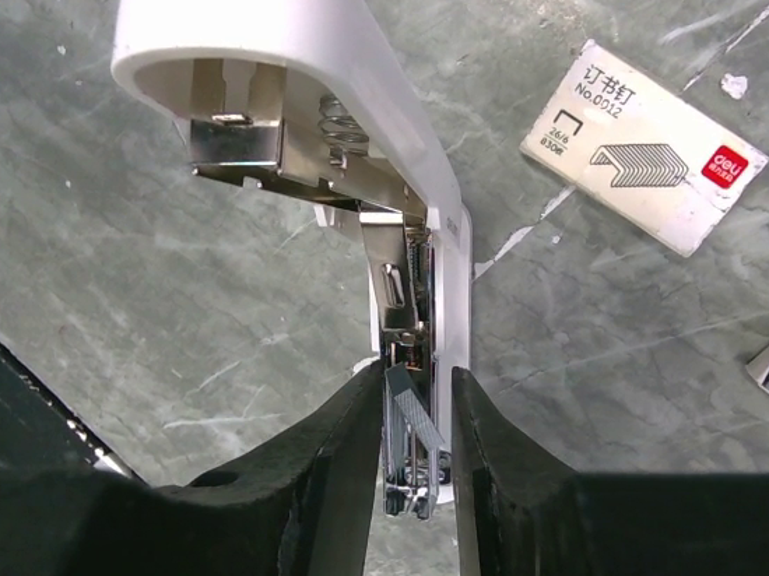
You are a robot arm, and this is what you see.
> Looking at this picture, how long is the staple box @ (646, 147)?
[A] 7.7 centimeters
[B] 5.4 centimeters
[B] 5.4 centimeters
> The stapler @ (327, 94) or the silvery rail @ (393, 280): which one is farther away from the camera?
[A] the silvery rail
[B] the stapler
[A] the silvery rail
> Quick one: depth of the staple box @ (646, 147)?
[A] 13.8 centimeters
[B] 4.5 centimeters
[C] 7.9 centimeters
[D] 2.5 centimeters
[A] 13.8 centimeters
